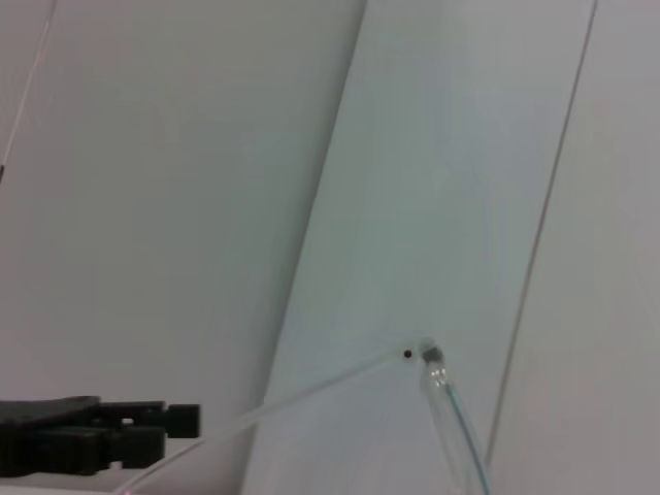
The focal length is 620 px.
Prompt: Give me the range from the camera to the spot at x=282, y=139.
Response: 81.1 centimeters

Prompt: Am I right that the spot at x=591, y=438 is closer to the camera than the spot at x=474, y=184, or not?
Response: Yes

Prompt: Which is further into the scene, the spot at x=464, y=29 or the spot at x=182, y=231?
Response: The spot at x=182, y=231

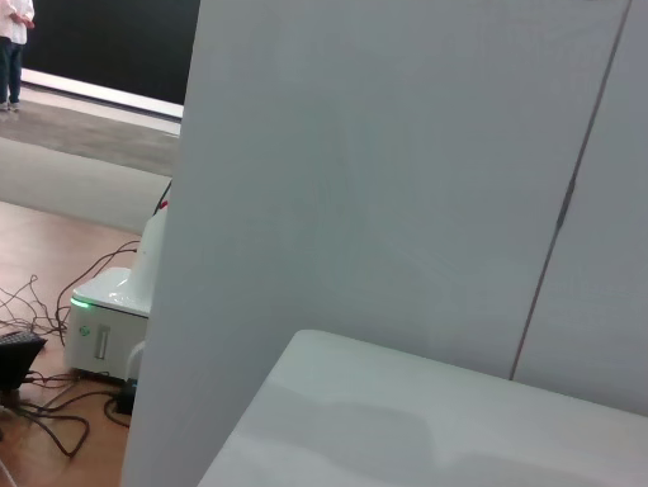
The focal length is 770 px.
Prompt: Give me the range from the camera to the white panel located at x=405, y=150.
Response: 73.4 centimeters

Prompt: Am I right that the spot at x=118, y=411 is closer to the camera than the spot at x=627, y=133, or not?
Response: No

Prompt: Which is further into the scene, the spot at x=487, y=245 or the spot at x=184, y=24?
Response: The spot at x=184, y=24

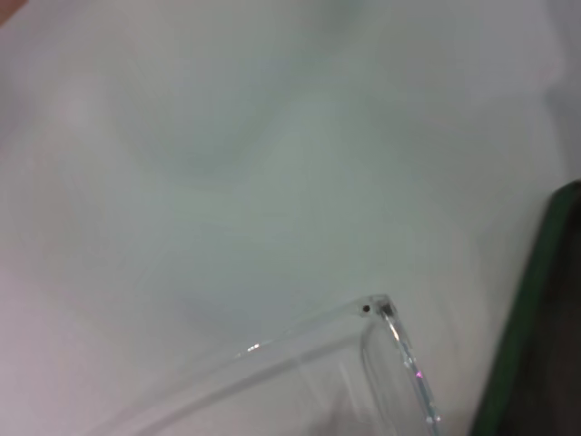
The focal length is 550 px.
Prompt: Give me the range from the camera to the spot at x=339, y=140.
Response: 26.8 centimeters

Prompt: Which is further into the scene, the spot at x=166, y=205 or the spot at x=557, y=25?
Response: The spot at x=557, y=25

